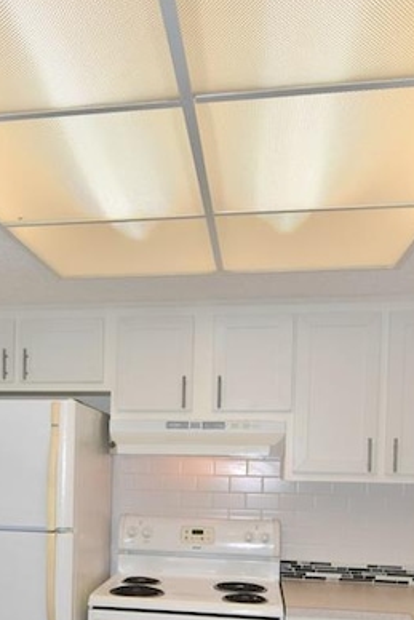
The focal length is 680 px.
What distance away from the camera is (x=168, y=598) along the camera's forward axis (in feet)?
8.53

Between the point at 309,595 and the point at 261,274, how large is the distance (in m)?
1.34

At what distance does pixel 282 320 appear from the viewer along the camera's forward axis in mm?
3122

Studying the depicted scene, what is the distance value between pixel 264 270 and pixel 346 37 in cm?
135

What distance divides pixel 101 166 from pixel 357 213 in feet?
2.59

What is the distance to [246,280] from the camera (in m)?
2.83

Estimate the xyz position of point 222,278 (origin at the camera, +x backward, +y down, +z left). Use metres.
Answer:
(-2.82, -0.10, -0.05)

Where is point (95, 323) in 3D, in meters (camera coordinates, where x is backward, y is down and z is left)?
(-3.16, 0.08, 0.52)

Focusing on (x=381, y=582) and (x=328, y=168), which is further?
(x=381, y=582)

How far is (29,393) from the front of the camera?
3249 mm

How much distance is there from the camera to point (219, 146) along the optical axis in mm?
1777

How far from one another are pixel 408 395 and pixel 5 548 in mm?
1808

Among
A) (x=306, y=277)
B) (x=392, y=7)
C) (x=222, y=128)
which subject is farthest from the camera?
(x=306, y=277)

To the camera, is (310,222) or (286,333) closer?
(310,222)

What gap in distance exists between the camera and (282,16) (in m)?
1.34

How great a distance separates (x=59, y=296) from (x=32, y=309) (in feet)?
0.79

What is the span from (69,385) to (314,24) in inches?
81.0

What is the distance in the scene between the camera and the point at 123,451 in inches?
119

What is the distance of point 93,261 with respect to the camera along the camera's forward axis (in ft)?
8.53

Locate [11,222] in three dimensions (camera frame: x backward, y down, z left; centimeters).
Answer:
(-219, -25, 61)

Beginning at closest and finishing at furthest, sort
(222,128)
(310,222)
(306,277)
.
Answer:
(222,128)
(310,222)
(306,277)

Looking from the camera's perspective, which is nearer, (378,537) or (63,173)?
(63,173)

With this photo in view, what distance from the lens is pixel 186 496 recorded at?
3210 millimetres
